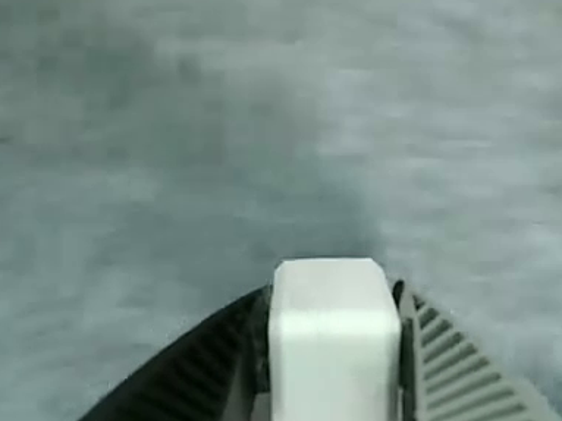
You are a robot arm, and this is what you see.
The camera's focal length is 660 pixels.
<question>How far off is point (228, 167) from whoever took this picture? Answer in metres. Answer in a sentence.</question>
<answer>Measured from the camera, point (228, 167) is 0.127 metres away.</answer>
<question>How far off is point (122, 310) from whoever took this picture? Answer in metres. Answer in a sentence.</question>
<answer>Measured from the camera, point (122, 310) is 0.137 metres away.</answer>
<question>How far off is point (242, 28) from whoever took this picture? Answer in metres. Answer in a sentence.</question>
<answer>Measured from the camera, point (242, 28) is 0.120 metres away.</answer>
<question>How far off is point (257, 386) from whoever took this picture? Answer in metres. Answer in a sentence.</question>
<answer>Measured from the camera, point (257, 386) is 0.119 metres away.</answer>
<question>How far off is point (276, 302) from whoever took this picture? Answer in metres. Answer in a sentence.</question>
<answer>Measured from the camera, point (276, 302) is 0.116 metres away.</answer>
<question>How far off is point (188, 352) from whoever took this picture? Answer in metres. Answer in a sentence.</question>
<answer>Measured from the camera, point (188, 352) is 0.109 metres away.</answer>
